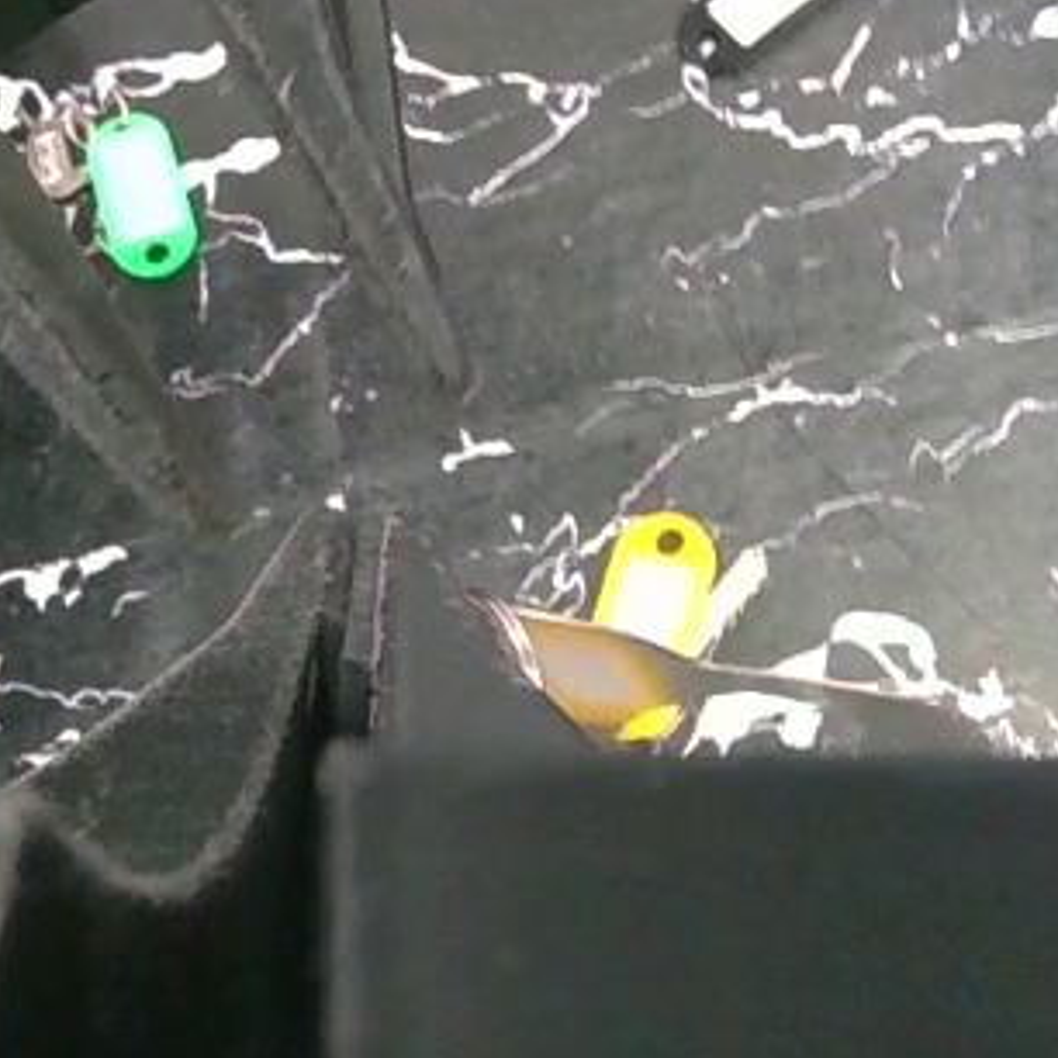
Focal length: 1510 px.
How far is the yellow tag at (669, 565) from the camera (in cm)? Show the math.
Real size ≈ 2.7 cm
Edge pixels: (645, 639), (686, 517)
Apparent size = √((686 - 645)² + (639 - 517)²) = 129 px
Depth = focal length · real size / apparent size = 1510 · 2.7 / 129 = 31.6 cm
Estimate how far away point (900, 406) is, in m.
0.319
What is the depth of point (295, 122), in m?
0.158
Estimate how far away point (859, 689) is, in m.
0.301
